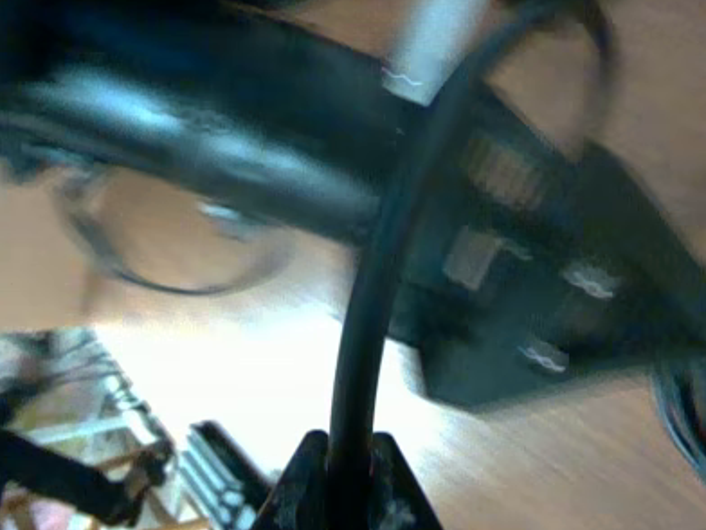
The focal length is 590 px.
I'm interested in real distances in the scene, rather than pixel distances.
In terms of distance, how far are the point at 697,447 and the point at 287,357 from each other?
12.55 inches

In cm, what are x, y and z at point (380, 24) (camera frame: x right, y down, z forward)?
(2.1, -17.9, 43.3)

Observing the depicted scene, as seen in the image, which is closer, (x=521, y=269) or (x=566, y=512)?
(x=521, y=269)

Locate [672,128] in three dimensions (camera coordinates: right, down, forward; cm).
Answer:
(16.1, -6.8, 29.2)

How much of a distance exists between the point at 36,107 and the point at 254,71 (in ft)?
0.17

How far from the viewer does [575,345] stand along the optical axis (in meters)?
0.14

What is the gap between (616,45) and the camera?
31.2 centimetres

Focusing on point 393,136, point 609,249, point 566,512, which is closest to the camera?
point 609,249

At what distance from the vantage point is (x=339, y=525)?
8.2cm

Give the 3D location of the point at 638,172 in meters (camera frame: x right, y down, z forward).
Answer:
(0.149, -0.049, 0.305)

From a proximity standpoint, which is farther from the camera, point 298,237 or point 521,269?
point 298,237

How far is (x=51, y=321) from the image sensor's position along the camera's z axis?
2.662 ft

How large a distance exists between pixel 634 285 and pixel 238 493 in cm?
46.3

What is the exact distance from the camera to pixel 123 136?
14.4cm

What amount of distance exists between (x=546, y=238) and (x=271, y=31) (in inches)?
3.37

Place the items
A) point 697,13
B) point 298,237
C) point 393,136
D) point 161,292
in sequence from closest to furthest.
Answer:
1. point 393,136
2. point 697,13
3. point 298,237
4. point 161,292

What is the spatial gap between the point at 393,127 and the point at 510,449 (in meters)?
0.27

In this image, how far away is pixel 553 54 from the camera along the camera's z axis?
33.7 centimetres

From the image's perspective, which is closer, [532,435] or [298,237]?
[532,435]

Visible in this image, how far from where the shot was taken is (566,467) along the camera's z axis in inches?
13.00

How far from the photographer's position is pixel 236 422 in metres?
0.56

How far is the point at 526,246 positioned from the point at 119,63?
0.339 feet

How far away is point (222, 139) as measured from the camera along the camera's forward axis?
0.14 m
